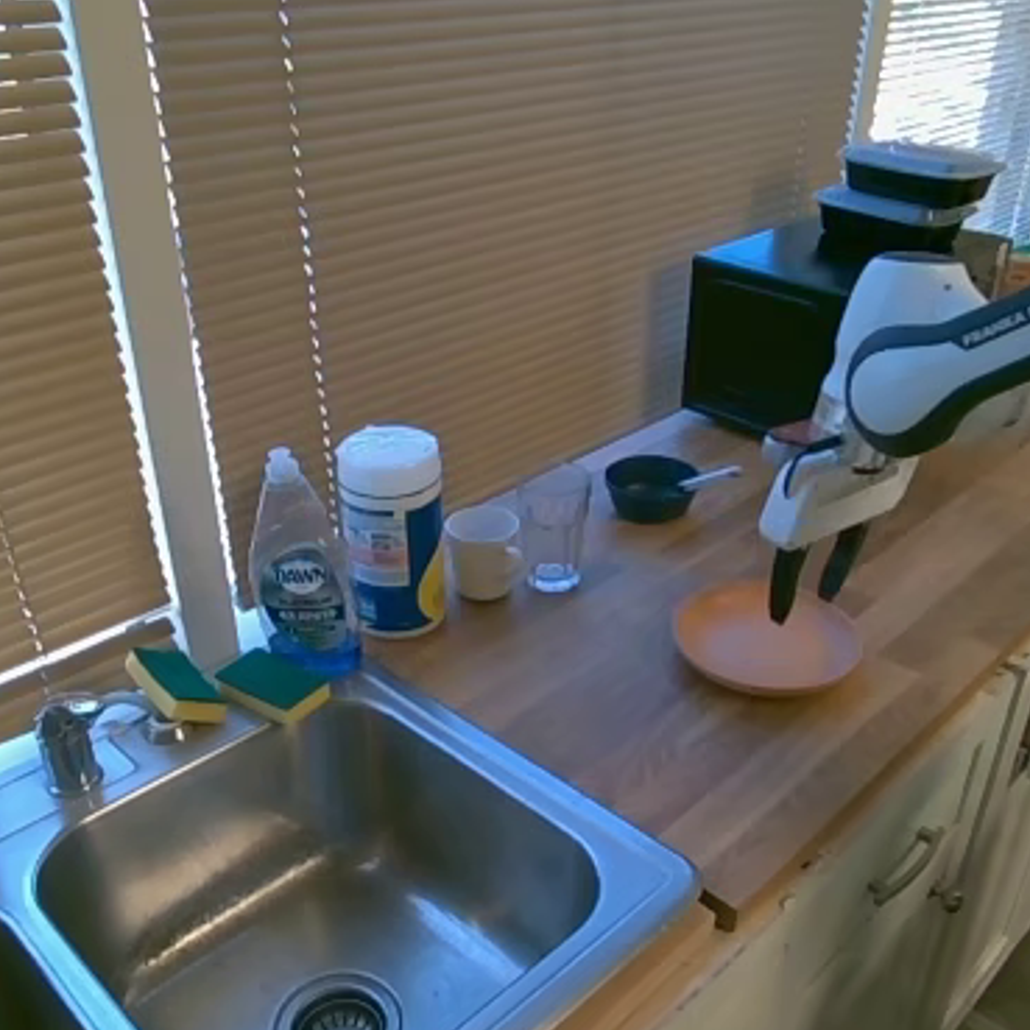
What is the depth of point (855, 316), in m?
0.937
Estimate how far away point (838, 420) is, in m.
0.969
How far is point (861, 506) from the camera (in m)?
1.039
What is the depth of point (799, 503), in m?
0.959
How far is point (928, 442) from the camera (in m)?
0.828
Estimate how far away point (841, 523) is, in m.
1.028
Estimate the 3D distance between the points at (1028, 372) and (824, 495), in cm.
24.4
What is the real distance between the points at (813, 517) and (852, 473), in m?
0.055
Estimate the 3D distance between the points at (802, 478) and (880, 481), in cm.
13.2
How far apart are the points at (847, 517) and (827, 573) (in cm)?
10.0
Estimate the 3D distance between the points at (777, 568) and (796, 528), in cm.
7.5
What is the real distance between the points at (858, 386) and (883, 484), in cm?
23.0
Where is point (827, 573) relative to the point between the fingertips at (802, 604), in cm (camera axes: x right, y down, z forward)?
3.0, -3.0, 1.7
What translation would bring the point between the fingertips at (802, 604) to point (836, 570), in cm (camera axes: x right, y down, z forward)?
3.6, -3.3, 0.9
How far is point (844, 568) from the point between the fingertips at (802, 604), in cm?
5.5
